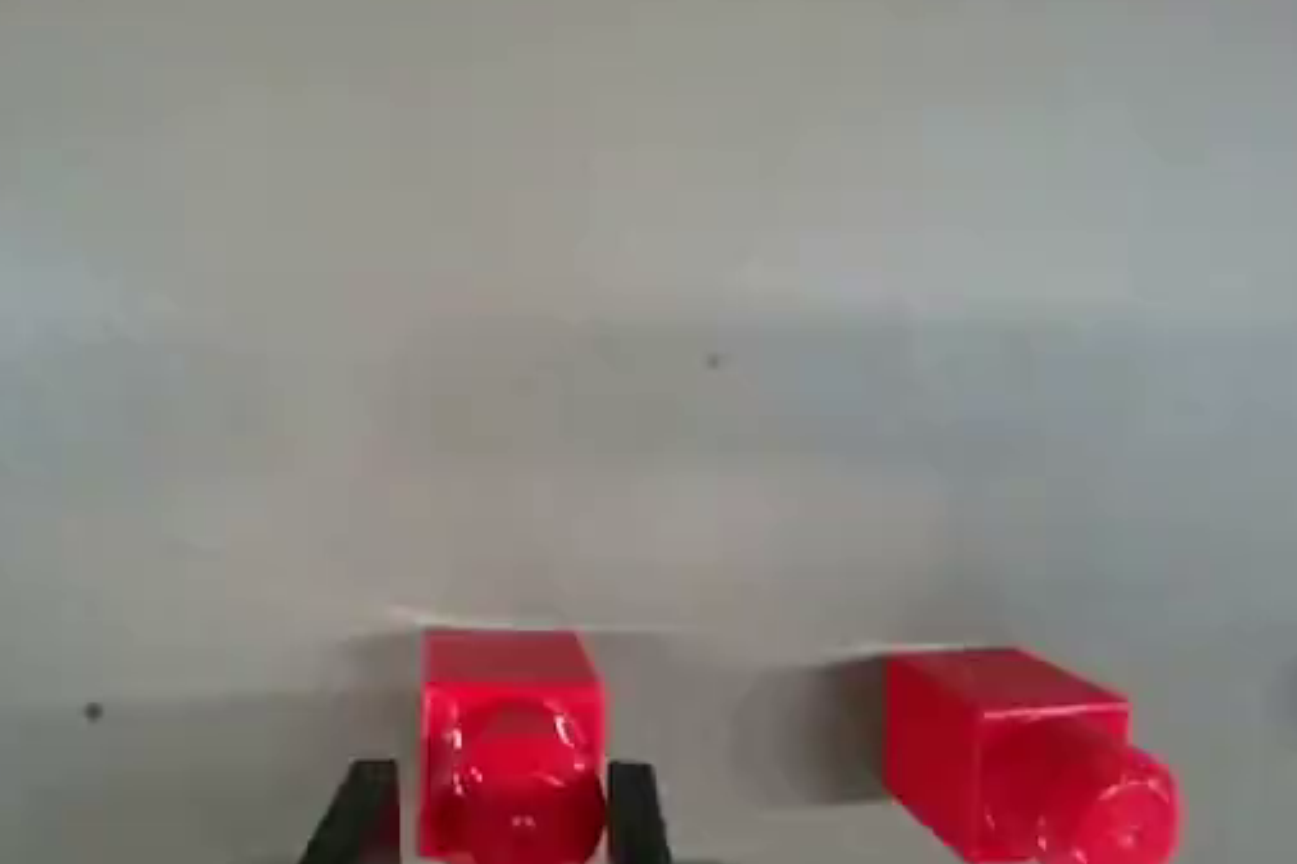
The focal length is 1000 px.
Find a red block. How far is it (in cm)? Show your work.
Location: (1011, 760)
Edge pixels: (886, 728), (1177, 804)
Apparent span = √((1177 - 886)² + (804 - 728)²) = 301 px
Real span ≈ 5.7 cm
Distance = focal length × real span / apparent span = 1000 × 5.7 / 301 = 18.9 cm
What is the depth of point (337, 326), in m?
0.197
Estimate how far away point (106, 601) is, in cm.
19.6
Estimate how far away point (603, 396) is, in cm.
20.5
